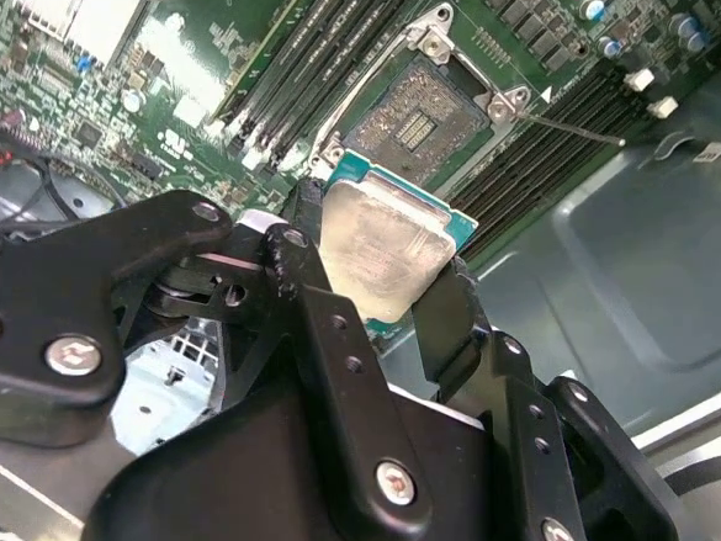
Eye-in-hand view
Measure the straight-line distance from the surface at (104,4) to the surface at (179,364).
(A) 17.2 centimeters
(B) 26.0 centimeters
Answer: A
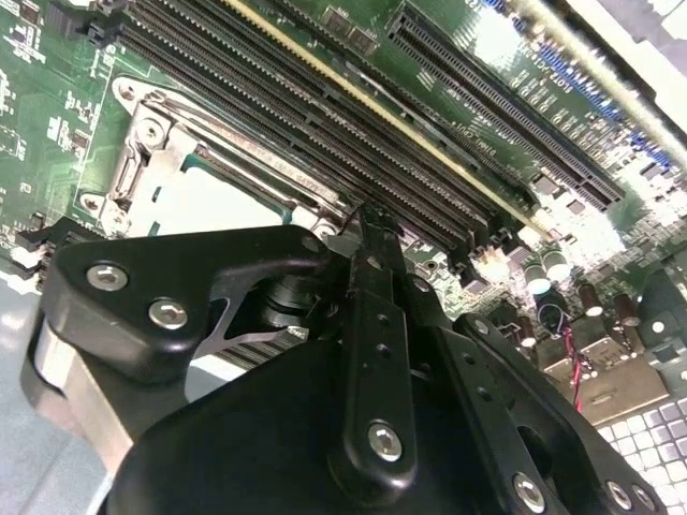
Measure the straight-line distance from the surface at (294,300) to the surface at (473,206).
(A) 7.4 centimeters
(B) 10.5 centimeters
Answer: A
